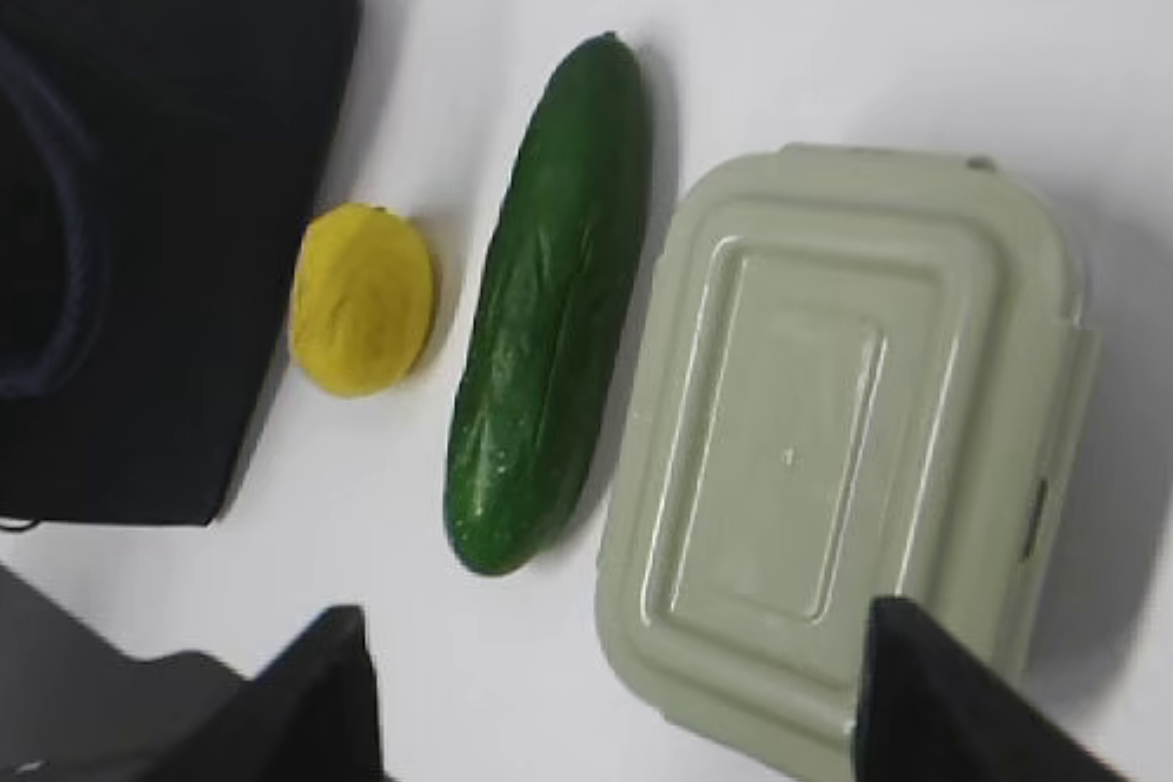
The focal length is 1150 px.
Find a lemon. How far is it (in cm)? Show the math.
Location: (366, 286)
Opposite edges: (347, 394), (378, 208)
Apparent span = sqrt((378 - 347)^2 + (394 - 208)^2) = 189 px
Real span: about 6.4 cm
Depth = focal length * real span / apparent span = 1150 * 6.4 / 189 = 38.9 cm
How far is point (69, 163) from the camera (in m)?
0.328
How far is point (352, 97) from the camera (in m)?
0.444
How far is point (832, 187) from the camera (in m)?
0.259
